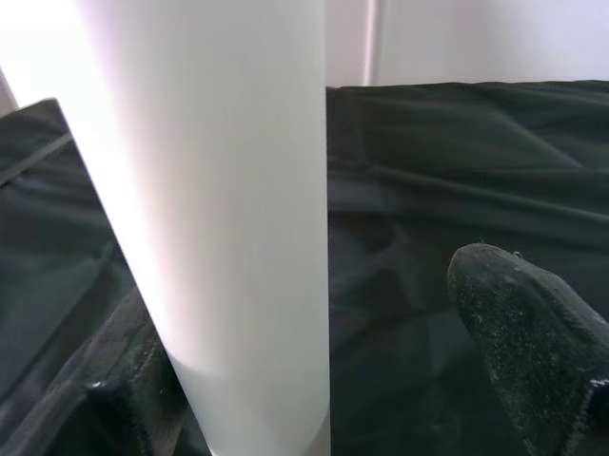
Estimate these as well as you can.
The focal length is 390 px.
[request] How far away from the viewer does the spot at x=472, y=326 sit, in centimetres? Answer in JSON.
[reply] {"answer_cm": 8.8}
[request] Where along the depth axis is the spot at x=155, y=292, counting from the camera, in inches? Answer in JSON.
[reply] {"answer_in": 2.3}
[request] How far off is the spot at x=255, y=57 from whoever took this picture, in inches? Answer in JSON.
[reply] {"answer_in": 1.9}
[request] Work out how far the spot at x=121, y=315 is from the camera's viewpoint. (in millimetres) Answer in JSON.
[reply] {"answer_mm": 68}
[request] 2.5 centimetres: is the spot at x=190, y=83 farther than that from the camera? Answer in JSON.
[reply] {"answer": true}
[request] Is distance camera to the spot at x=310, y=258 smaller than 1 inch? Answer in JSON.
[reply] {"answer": false}
